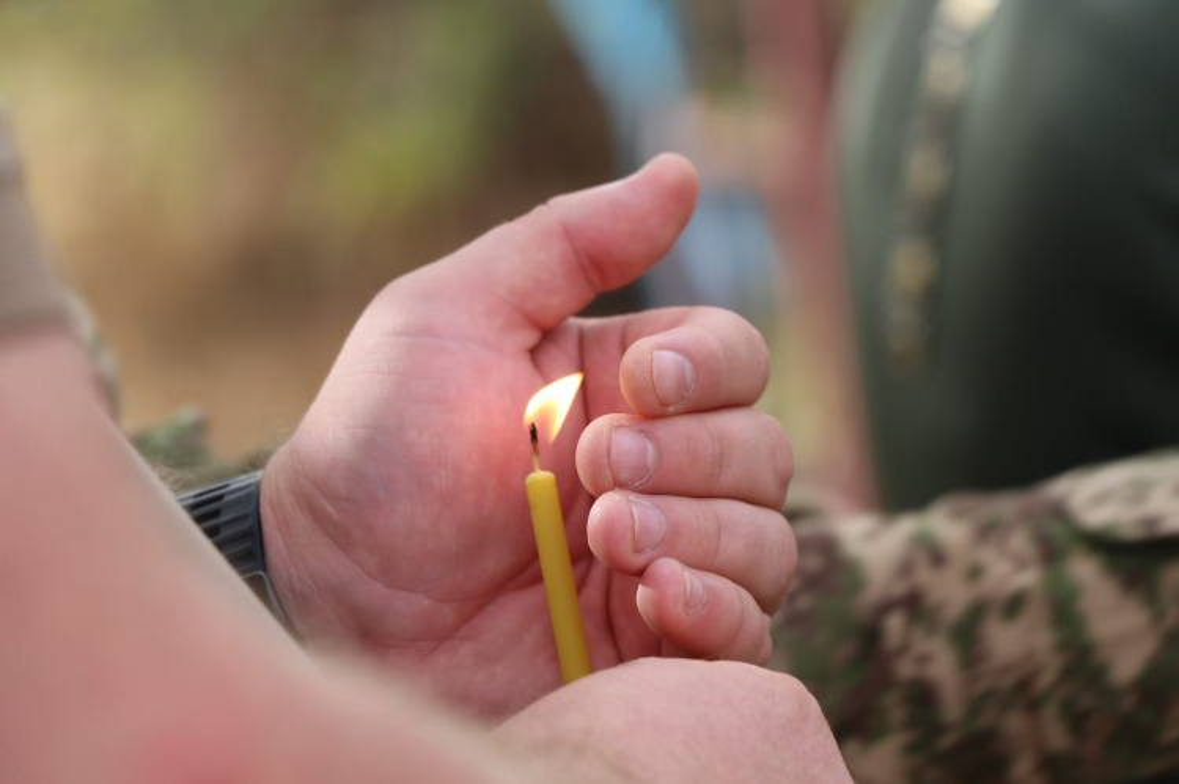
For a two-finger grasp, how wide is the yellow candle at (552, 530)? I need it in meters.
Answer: approx. 0.006 m
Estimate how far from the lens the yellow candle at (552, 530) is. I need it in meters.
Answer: approx. 0.353 m
